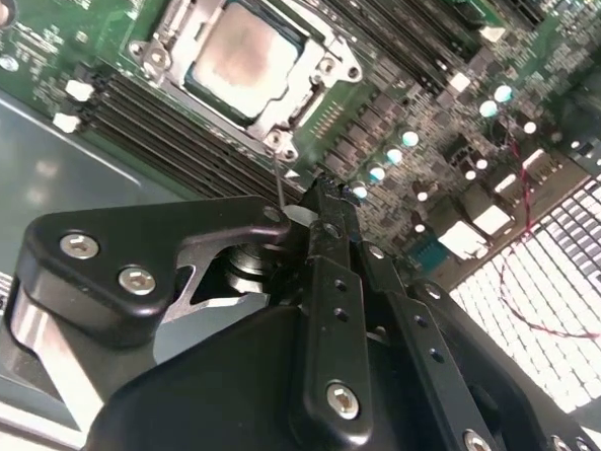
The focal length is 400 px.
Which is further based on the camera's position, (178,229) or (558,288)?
(558,288)

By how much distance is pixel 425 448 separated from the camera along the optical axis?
0.07m

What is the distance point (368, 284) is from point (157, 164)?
17.1 centimetres

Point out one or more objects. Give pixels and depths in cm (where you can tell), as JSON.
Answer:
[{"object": "thin silver-grey metal cpu cover", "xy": [319, 78], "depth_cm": 20.3}, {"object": "green board", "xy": [70, 22], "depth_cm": 19.5}, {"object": "thin metal lever", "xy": [279, 180]}, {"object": "flat square silvery-topped cpu", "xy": [244, 62], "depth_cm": 19.5}]

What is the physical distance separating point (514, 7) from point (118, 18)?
0.18 metres

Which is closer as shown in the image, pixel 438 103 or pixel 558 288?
pixel 558 288

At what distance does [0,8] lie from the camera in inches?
7.40

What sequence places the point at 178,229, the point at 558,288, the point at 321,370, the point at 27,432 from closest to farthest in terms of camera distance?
1. the point at 321,370
2. the point at 178,229
3. the point at 27,432
4. the point at 558,288

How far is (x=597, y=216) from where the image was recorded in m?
0.18

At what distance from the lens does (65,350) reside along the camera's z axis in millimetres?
65

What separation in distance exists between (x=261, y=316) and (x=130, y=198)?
6.64 inches

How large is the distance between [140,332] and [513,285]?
0.610 feet

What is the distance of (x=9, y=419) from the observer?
4.66 inches

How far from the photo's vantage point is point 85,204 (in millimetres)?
199

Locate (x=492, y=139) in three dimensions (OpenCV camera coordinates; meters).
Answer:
(0.099, -0.045, 0.207)

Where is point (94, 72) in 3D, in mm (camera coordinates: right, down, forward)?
(-101, -75, 195)

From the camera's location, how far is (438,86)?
19.2cm

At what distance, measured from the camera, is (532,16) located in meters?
0.18
